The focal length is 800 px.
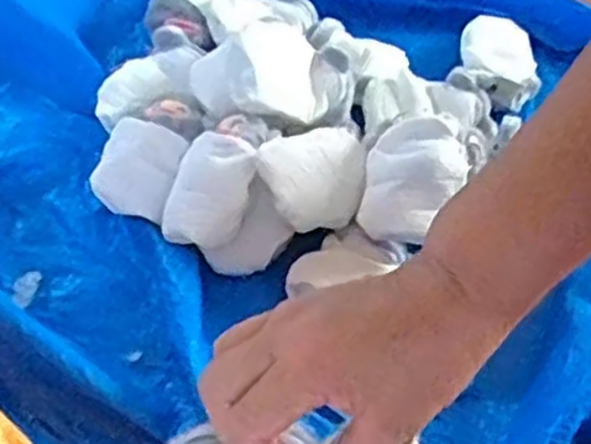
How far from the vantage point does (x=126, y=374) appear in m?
0.928

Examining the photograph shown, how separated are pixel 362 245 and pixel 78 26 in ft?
1.852

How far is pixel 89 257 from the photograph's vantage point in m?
1.030

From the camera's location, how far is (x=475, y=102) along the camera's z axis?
1119 mm

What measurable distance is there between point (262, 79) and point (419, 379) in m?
0.720

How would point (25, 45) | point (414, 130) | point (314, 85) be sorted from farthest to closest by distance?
point (25, 45)
point (314, 85)
point (414, 130)

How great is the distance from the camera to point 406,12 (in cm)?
123.6

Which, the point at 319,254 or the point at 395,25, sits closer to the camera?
the point at 319,254

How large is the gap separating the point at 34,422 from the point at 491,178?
2.344 feet

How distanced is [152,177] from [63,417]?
31.3 cm

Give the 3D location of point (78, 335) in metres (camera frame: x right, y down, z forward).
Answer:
(-0.260, 0.137, 0.971)

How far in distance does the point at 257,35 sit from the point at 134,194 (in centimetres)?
24.9

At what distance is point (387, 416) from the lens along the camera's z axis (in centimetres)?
33.3

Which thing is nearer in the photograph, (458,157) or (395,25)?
(458,157)

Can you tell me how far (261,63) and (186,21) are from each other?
0.680ft

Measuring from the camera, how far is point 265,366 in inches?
13.59

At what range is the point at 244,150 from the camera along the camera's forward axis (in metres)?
0.981

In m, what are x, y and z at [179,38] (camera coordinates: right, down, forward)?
(-0.159, -0.252, 1.139)

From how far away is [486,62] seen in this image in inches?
44.70

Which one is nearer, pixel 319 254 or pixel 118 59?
pixel 319 254

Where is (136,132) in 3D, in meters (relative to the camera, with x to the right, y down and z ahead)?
(-0.197, -0.110, 1.019)

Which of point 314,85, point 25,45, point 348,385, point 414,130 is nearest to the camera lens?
point 348,385

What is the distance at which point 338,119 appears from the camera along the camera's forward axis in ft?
3.497
